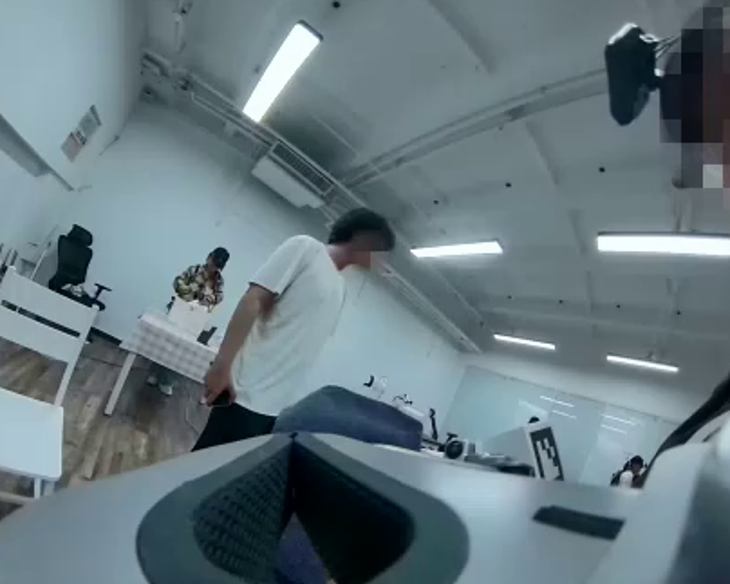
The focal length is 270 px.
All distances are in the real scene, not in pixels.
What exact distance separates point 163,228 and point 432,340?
5415 millimetres

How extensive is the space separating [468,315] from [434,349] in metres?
1.092

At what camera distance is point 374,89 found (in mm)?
2311

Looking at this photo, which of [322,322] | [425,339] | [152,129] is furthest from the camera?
[425,339]

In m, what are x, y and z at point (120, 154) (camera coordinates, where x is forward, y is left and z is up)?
(2.283, 2.850, 1.787)

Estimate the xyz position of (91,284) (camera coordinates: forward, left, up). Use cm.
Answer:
(212.9, 307.6, 13.1)

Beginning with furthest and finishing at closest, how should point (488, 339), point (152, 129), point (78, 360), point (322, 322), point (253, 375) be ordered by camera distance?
point (488, 339), point (152, 129), point (78, 360), point (322, 322), point (253, 375)

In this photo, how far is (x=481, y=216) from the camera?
12.380 feet

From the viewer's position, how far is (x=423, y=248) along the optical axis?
3.579 m

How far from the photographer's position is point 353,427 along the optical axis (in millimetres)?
173

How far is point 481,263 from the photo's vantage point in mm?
4839

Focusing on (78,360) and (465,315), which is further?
(465,315)

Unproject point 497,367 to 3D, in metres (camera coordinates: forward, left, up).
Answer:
(6.262, -3.151, -1.709)

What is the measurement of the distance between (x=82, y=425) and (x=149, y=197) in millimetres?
2765

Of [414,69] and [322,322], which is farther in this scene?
[414,69]

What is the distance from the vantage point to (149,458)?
1.147 m

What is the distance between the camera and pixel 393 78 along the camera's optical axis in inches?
84.75

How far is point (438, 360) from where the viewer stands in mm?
6147

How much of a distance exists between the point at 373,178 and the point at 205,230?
228.4 centimetres

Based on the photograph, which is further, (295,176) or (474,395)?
(474,395)

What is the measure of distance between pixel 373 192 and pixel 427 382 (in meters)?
4.089

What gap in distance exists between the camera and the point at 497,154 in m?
2.753

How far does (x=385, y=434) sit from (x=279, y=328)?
840 millimetres
